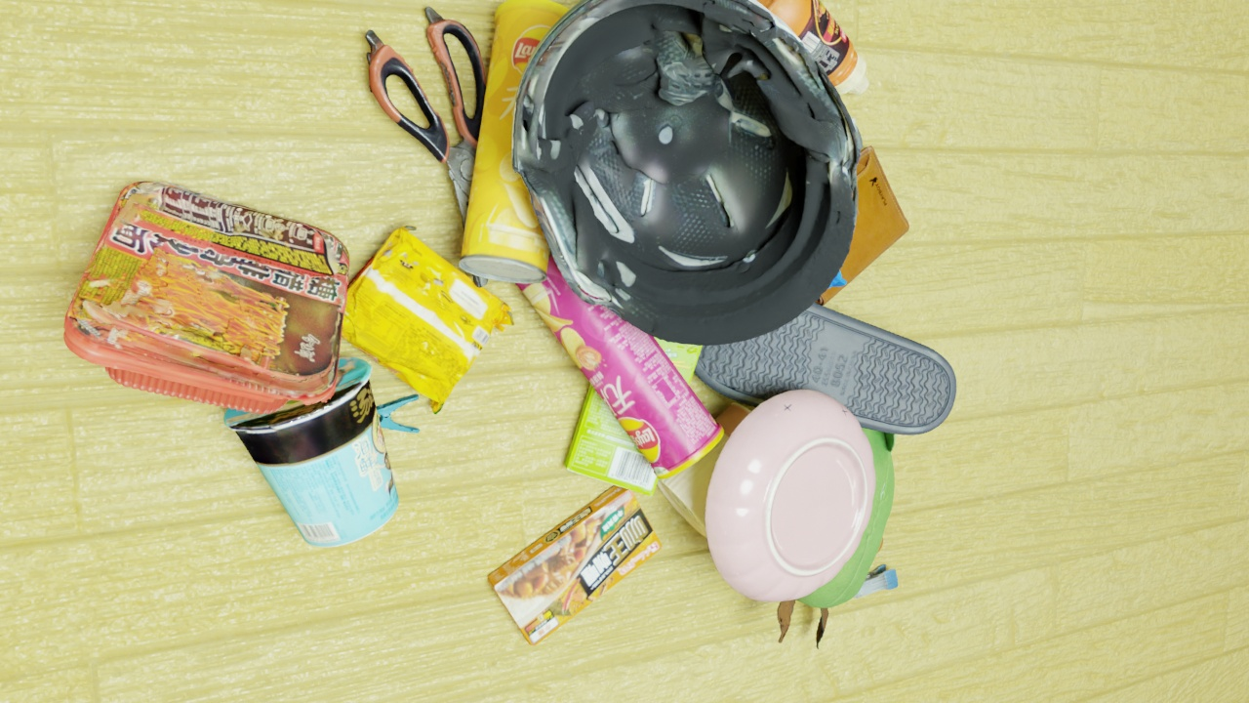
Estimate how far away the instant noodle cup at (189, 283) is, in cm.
62.7
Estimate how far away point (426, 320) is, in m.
0.710
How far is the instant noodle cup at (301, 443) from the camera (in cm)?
69.3
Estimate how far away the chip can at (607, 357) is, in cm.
76.5
